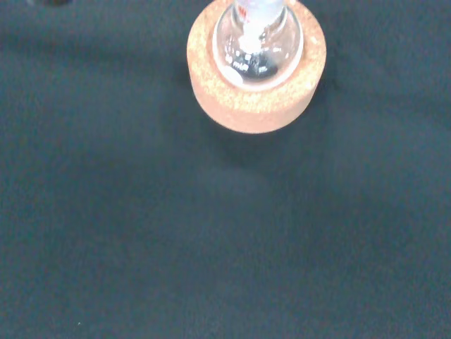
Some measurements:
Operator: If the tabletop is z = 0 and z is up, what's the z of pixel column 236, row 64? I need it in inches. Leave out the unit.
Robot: 1.4
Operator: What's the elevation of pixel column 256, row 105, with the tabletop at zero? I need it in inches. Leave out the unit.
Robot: 1.1
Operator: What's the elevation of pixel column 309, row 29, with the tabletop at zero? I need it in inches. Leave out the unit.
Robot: 1.2
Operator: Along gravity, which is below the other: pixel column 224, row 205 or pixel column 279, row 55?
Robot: pixel column 224, row 205
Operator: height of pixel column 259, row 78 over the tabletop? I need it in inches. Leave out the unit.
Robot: 1.3
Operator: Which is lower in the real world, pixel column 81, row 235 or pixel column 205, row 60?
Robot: pixel column 81, row 235
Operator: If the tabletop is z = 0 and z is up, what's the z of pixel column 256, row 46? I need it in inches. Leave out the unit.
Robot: 1.8
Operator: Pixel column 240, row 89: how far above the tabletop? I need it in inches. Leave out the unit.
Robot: 1.1
